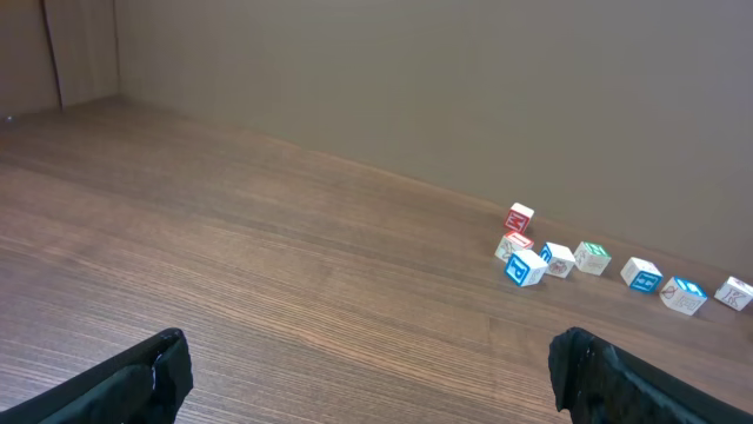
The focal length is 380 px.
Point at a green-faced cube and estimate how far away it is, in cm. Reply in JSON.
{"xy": [592, 257], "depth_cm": 49.6}
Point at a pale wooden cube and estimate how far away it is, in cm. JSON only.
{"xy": [684, 296], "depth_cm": 46.8}
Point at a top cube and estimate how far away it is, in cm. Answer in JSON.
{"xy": [521, 212], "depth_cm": 54.9}
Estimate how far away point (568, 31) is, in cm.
50.8
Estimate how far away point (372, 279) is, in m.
0.392
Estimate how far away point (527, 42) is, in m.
0.524
